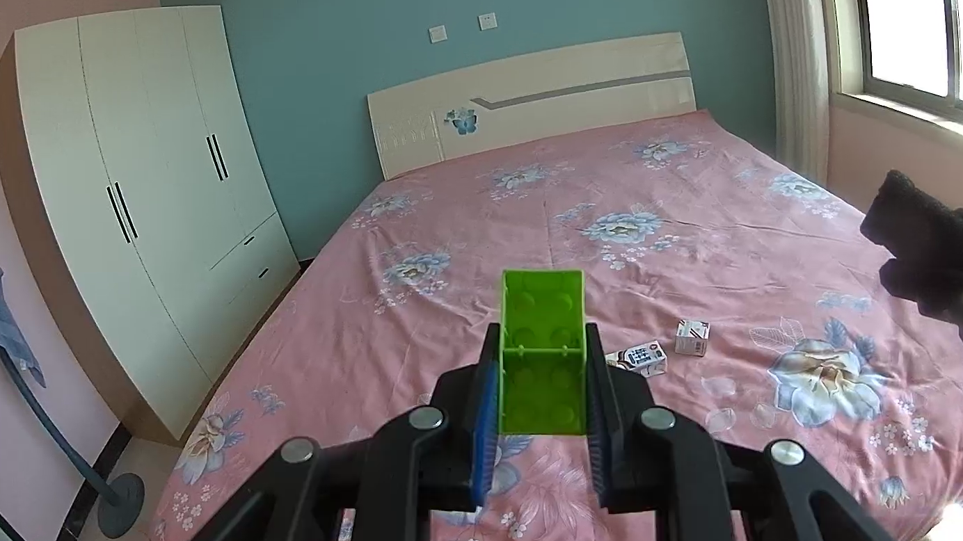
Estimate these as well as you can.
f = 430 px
<question>In the photo, is the small white box at pixel column 694, row 334 further right or further left than the green toy brick at pixel column 543, row 353?
(A) right (B) left</question>
<answer>(A)</answer>
<question>Would you say the green toy brick at pixel column 543, row 353 is closer to the viewer than the small white box at pixel column 694, row 334, or farther from the viewer?
(A) closer (B) farther</question>
<answer>(A)</answer>
<question>Compared with 0.01m, is the green toy brick at pixel column 543, row 353 narrower?
(A) No (B) Yes</question>
<answer>(A)</answer>
